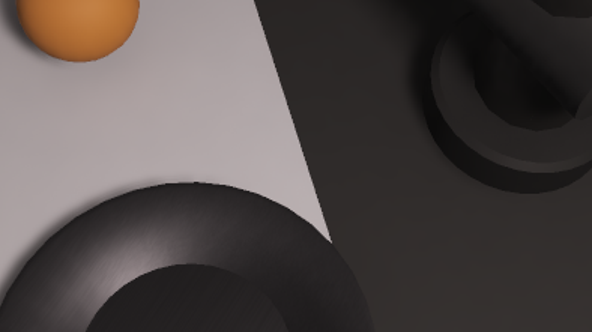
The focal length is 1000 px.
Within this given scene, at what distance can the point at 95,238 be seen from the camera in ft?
1.67

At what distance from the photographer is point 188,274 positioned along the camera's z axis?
51.4 centimetres

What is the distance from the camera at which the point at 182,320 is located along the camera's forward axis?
0.50 metres

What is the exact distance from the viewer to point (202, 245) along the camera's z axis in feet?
1.70

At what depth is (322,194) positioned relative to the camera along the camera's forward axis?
21.34 inches
